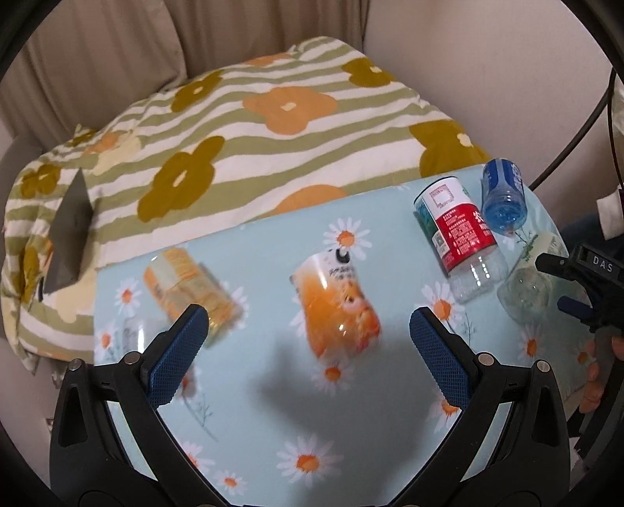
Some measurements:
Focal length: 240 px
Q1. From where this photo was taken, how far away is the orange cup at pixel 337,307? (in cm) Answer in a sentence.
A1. The orange cup at pixel 337,307 has a depth from the camera of 17.2cm.

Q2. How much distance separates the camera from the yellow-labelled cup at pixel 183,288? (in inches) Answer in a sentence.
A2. Looking through the camera, the yellow-labelled cup at pixel 183,288 is about 7.2in away.

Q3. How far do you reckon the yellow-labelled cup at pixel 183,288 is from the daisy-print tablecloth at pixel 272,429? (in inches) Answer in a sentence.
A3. The distance from the yellow-labelled cup at pixel 183,288 to the daisy-print tablecloth at pixel 272,429 is 6.2in.

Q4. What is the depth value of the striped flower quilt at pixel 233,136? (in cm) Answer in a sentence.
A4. From the lens, the striped flower quilt at pixel 233,136 is about 57.9cm away.

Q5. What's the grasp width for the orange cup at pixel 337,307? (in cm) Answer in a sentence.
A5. To fit around the orange cup at pixel 337,307, the fingers should spread 5.0cm.

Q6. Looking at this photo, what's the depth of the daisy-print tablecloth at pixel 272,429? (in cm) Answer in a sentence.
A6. Seen from the camera, the daisy-print tablecloth at pixel 272,429 lies at a depth of 17.2cm.

